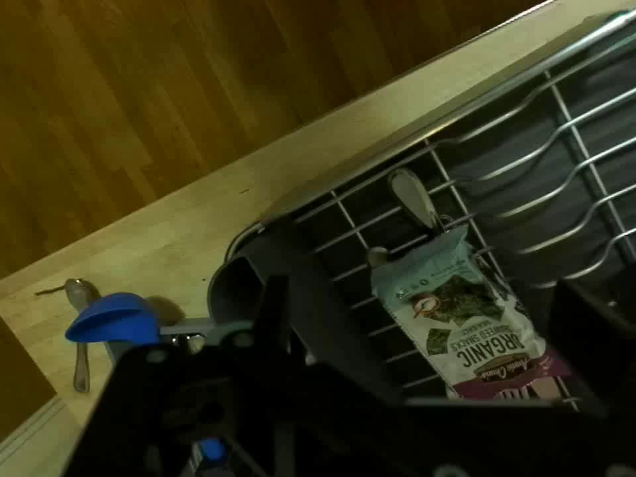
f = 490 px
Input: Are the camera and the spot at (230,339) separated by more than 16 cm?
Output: No.
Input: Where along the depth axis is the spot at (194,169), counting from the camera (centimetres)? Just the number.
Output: 146.4
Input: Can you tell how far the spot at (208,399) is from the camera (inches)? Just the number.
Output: 4.5
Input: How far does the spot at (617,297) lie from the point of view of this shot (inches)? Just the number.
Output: 12.7
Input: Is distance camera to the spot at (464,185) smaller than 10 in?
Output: No.
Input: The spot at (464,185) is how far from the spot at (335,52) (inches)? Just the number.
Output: 38.0
